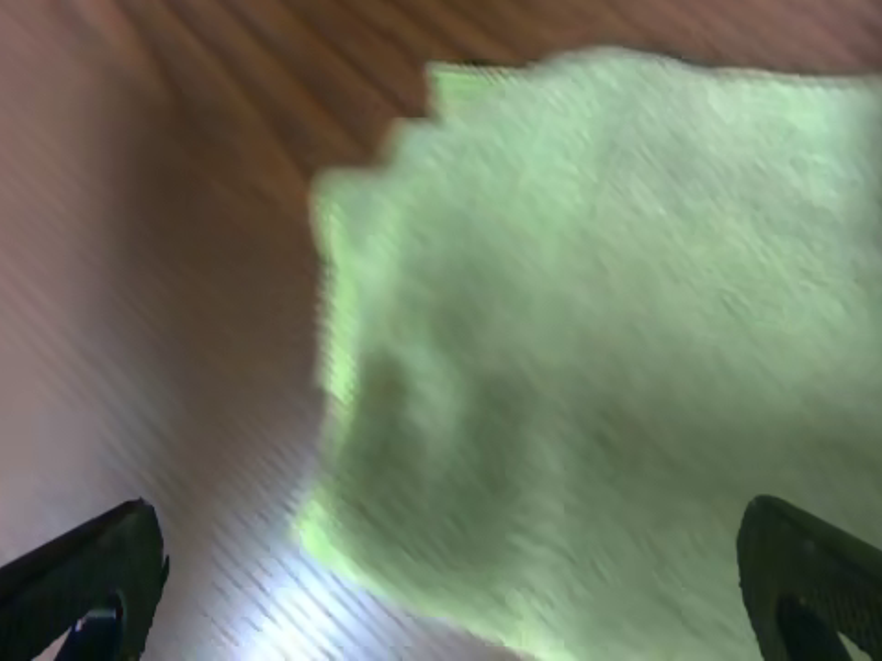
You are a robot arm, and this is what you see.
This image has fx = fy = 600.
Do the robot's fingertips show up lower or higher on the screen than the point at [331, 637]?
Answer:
Higher
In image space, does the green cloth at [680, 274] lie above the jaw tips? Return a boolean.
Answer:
True
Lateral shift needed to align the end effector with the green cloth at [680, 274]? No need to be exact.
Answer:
0.06 m right
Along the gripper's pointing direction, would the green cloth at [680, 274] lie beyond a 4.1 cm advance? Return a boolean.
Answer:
True
